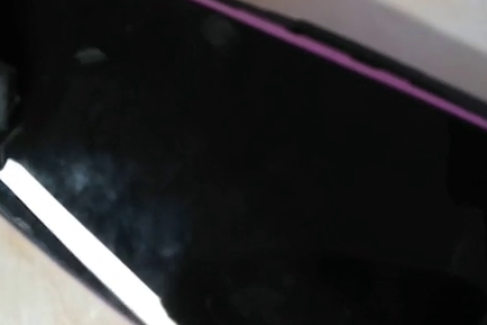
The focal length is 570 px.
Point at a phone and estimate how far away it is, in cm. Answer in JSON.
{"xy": [304, 192], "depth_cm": 10.7}
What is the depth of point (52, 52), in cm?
13.5
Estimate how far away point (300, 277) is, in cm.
10.6
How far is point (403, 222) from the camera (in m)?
0.097
